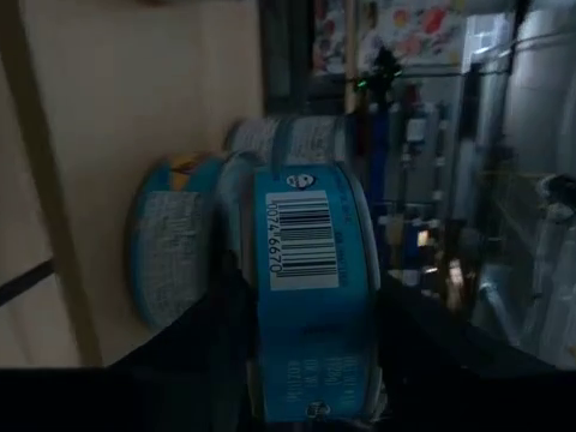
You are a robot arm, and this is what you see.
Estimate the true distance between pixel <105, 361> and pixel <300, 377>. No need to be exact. 0.08 meters
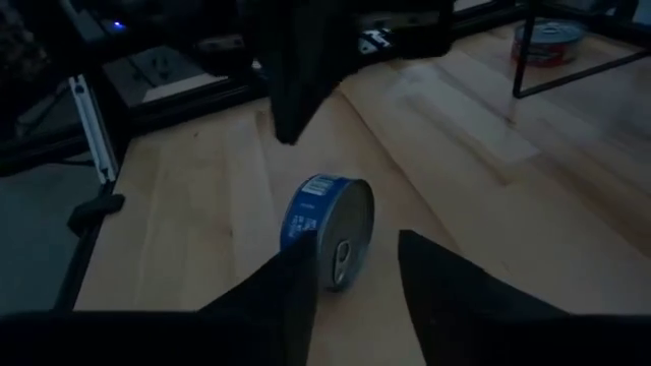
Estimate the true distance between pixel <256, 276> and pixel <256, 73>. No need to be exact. 0.51 meters
